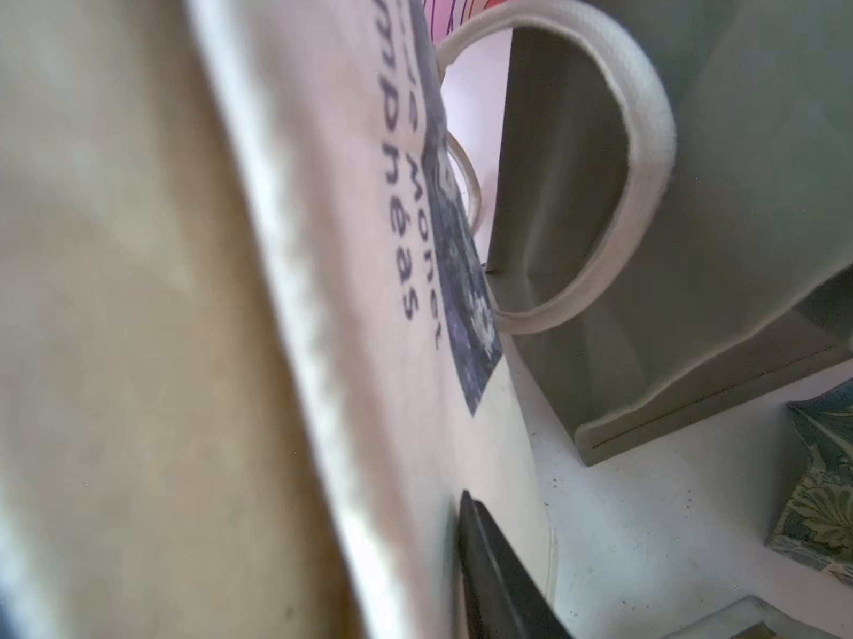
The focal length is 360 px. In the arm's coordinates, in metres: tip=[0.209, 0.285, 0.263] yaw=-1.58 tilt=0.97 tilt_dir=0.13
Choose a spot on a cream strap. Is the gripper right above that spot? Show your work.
Cream strap: pixel (637, 97)
Going straight down, the gripper lands at: (456, 526)
Error right in the image ≈ 0.090 m
Error up in the image ≈ 0.127 m
Image right, in the arm's axes = (cos(yaw), sin(yaw)) = (cos(-1.58), sin(-1.58)) = (-0.009, -1.000)
Image up, in the arm's axes = (-sin(yaw), cos(yaw)) = (1.000, -0.009)
Move = error right × image right + error up × image up = 0.090 × (-0.009, -1.000) + 0.127 × (1.000, -0.009) = (0.126, -0.091) m
New position = tip + move = (0.209, 0.285) + (0.126, -0.091) = (0.335, 0.194) m
Length of the move = √(0.126² + (-0.091)²) = 0.155 m
Lined up (within 0.02 m)? 0.155 ≥ 0.02, so no
